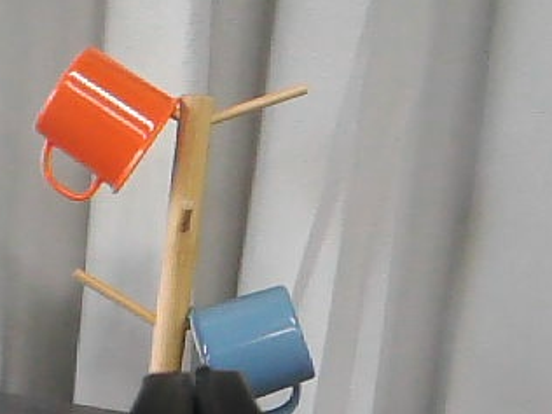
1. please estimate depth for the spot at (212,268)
It's about 73.8cm away.
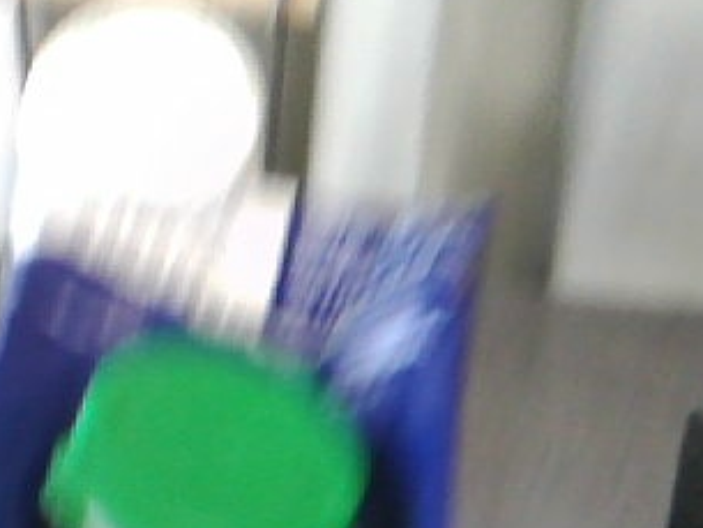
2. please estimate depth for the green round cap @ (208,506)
It's about 16.4cm away.
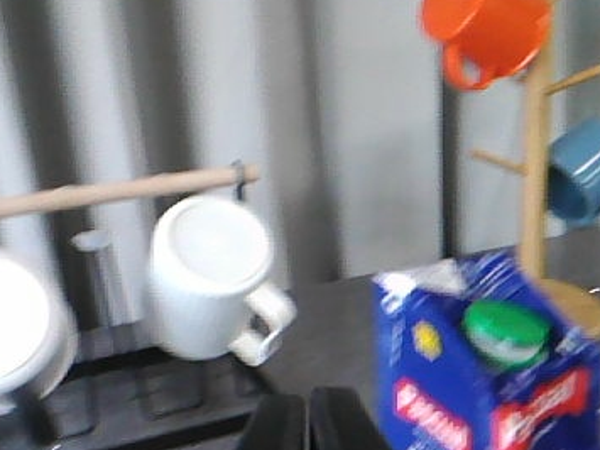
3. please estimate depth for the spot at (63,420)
It's about 59.8cm away.
